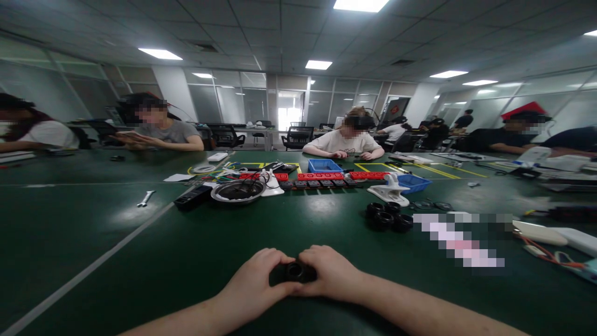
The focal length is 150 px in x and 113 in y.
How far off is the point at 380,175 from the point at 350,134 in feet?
1.86

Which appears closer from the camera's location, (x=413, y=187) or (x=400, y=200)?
(x=400, y=200)

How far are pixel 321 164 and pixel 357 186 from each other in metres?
0.27

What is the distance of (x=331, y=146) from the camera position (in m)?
1.17

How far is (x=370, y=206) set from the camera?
1.326ft

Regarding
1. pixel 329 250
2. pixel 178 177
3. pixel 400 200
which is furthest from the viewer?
pixel 178 177

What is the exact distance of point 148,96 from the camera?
3.106 ft

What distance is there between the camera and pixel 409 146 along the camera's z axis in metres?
3.08

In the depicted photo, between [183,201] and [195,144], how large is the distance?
3.074ft

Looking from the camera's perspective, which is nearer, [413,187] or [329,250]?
[329,250]

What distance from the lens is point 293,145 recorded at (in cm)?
264.6

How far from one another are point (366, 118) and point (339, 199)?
0.81 m

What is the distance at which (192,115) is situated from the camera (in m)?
5.08

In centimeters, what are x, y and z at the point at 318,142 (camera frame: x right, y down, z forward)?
(17.0, -29.0, 113.0)

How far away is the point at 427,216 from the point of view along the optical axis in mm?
590

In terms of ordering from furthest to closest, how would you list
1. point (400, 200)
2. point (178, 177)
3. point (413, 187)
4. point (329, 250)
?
point (178, 177)
point (413, 187)
point (400, 200)
point (329, 250)

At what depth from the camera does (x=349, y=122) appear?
1041 millimetres

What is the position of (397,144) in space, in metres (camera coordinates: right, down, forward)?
(1.900, -0.628, 2.731)

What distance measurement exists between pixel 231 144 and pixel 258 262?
2.82 m

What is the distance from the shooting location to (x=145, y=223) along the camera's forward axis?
0.36 metres

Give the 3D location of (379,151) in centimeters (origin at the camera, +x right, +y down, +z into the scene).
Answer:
(64.5, -19.6, 112.9)

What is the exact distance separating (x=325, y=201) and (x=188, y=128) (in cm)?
126.3
